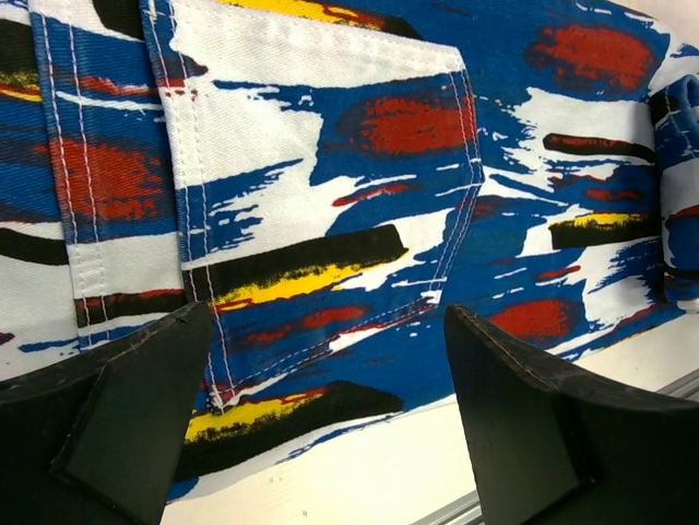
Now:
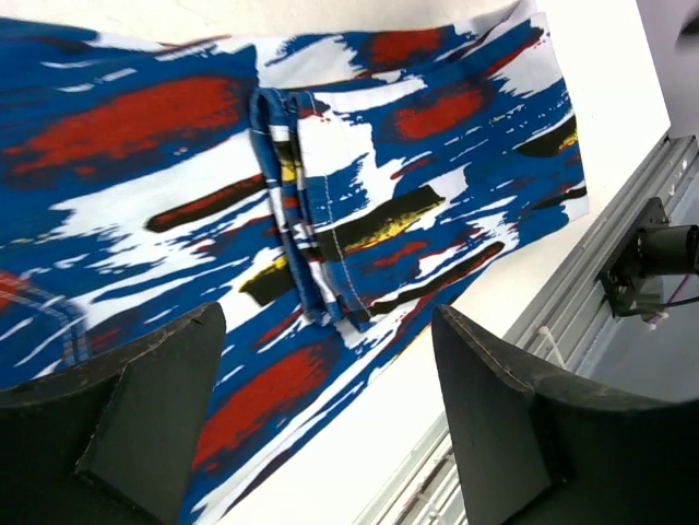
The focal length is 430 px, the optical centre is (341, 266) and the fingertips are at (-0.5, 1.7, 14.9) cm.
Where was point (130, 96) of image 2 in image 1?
[607, 31]
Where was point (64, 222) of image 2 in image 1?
[521, 104]
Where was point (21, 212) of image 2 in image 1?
[516, 80]
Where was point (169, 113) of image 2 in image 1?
[616, 58]
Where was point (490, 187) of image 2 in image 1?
out of view
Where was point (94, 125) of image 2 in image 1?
[585, 40]
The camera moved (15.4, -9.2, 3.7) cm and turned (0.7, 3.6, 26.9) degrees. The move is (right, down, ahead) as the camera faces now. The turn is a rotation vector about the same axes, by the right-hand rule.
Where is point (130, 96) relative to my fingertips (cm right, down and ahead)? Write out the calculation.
In image 1: (607, 31)
Lens distortion: small
Without the rotation = (607, 31) rotated by (-0.7, -3.6, -26.9) degrees = (443, -41)
Shift in x = 443 − 130 = 313 px
Pixels from centre = 443 − 341 = 102 px
Depth = (focal length × move right − pixels from centre × move ahead) ÷ shift = (430 × 15.4 − 102 × 3.7) ÷ 313 = (6622 − 377.4) ÷ 313 = 6244.6 ÷ 313 = 20.0 cm
Right of the camera = (x − centre x) × depth ÷ focal length = (130 − 341) × 20.0 ÷ 430 = -9.8 cm
Down from the camera = (y − centre y) × depth ÷ focal length = (96 − 266) × 20.0 ÷ 430 = -7.9 cm
From the fingertips = (right, down, depth) − fingertips = (-9.8, -7.9, 20.0) − (-0.5, 1.7, 14.9) = (-9.3, -9.6, 5.1) cm
Would the fingertips close on that exact spot? no
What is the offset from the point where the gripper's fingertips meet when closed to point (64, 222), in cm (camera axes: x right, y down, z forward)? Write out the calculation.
In image 1: (521, 104)
Lens distortion: small
Without the rotation = (521, 104) rotated by (-0.7, -3.6, -26.9) degrees = (402, 56)
Shift in x = 402 − 64 = 338 px
Pixels from centre = 402 − 341 = 61 px
Depth = (focal length × move right − pixels from centre × move ahead) ÷ shift = (430 × 15.4 − 61 × 3.7) ÷ 338 = (6622 − 225.7) ÷ 338 = 6396.3 ÷ 338 = 18.9 cm
Right of the camera = (x − centre x) × depth ÷ focal length = (64 − 341) × 18.9 ÷ 430 = -12.2 cm
Down from the camera = (y − centre y) × depth ÷ focal length = (222 − 266) × 18.9 ÷ 430 = -1.9 cm
From the fingertips = (right, down, depth) − fingertips = (-12.2, -1.9, 18.9) − (-0.5, 1.7, 14.9) = (-11.7, -3.6, 4.0) cm
Would the fingertips close on that exact spot? no
